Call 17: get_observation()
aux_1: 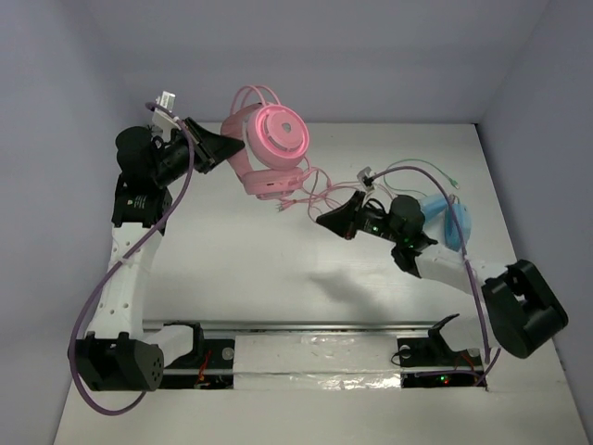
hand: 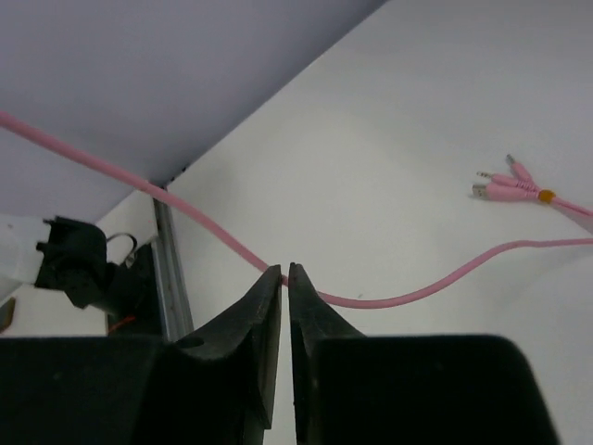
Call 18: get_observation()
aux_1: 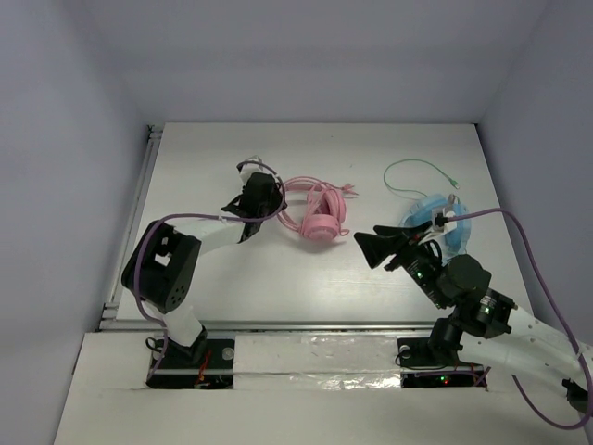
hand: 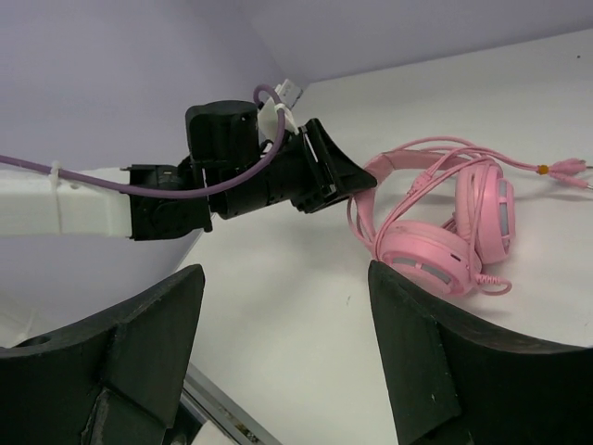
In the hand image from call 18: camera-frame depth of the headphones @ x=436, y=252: 34 cm.
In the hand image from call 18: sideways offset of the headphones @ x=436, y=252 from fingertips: Right 14 cm.
